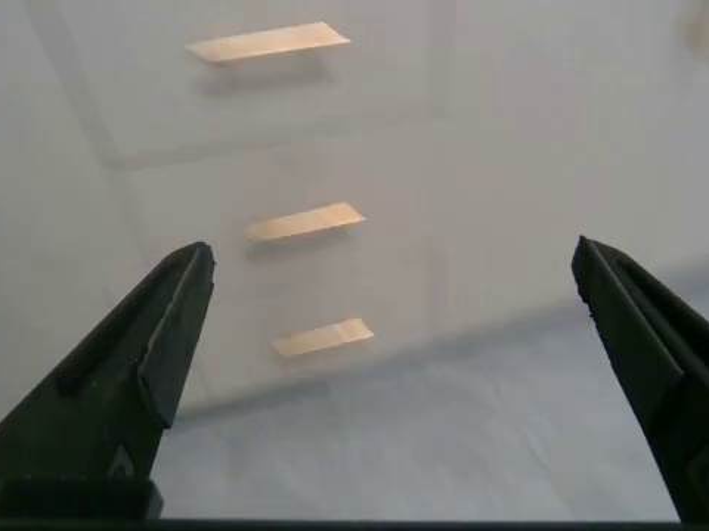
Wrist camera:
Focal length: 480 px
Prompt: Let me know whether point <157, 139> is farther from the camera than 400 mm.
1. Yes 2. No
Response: 1

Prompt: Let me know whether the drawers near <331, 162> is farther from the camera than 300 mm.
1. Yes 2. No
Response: 1

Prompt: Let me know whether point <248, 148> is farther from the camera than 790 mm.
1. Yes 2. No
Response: 2

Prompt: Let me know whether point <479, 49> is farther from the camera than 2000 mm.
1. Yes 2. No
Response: 2

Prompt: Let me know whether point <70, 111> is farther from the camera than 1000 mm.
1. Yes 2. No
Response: 2

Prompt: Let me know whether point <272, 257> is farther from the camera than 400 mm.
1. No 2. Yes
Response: 2

